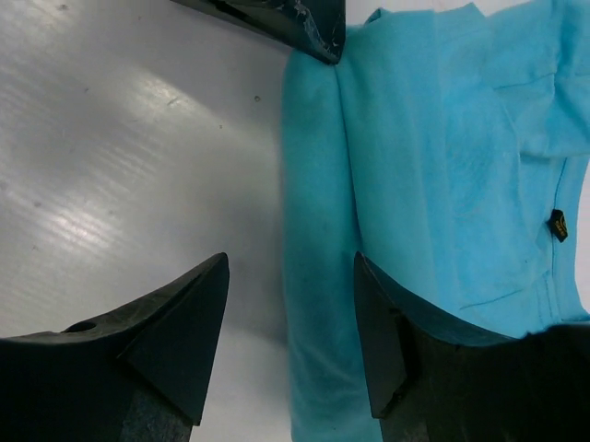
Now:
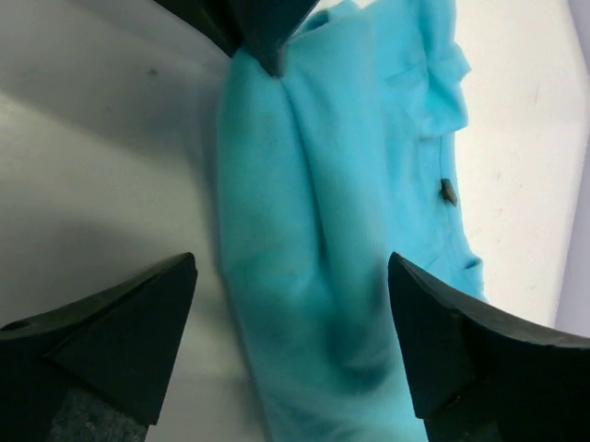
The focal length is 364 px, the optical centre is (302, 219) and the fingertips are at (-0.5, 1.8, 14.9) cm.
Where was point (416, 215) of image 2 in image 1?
[503, 237]
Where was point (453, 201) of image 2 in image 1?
[560, 236]
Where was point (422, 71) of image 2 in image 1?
[548, 85]
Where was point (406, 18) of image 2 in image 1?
[542, 28]
